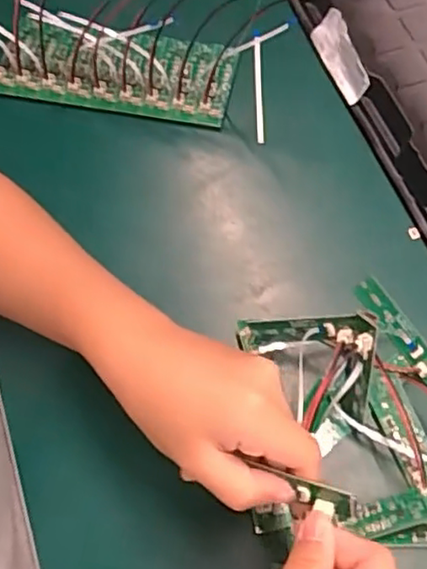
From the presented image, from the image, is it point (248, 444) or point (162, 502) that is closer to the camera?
point (248, 444)

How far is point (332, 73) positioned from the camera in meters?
0.512

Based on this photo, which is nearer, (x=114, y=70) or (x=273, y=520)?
(x=273, y=520)

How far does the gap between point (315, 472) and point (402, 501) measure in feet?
0.365

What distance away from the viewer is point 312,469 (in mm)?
300

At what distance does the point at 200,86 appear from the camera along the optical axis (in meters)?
0.513

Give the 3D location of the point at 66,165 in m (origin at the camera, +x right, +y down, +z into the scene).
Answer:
(-0.138, -0.112, 0.611)

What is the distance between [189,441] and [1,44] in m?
0.370

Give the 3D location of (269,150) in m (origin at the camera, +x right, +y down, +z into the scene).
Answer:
(0.044, -0.106, 0.503)

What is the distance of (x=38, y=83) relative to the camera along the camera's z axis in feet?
1.709

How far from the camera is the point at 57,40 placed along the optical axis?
1.800ft

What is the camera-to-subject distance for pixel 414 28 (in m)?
0.530

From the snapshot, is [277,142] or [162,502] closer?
[162,502]

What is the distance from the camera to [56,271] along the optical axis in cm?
36.6

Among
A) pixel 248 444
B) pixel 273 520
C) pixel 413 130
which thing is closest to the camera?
pixel 248 444

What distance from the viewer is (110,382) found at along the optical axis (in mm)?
324

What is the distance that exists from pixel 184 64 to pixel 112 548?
0.361 meters

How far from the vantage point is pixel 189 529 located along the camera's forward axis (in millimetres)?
404

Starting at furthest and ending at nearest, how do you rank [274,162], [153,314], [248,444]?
[274,162] → [153,314] → [248,444]

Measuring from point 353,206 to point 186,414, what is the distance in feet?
0.838

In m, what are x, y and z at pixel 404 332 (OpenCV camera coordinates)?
(0.128, 0.032, 0.428)

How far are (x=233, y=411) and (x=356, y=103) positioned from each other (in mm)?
307

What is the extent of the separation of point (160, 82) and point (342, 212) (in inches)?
7.07
